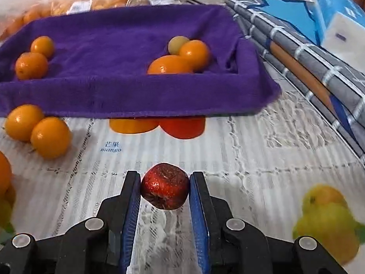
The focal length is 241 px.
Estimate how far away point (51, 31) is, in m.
0.35
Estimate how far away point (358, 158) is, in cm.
15.4
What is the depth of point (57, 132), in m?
0.17
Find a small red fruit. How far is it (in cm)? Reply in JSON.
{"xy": [164, 191], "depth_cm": 11.0}
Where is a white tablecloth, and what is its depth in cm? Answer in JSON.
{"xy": [270, 149], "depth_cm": 17.7}
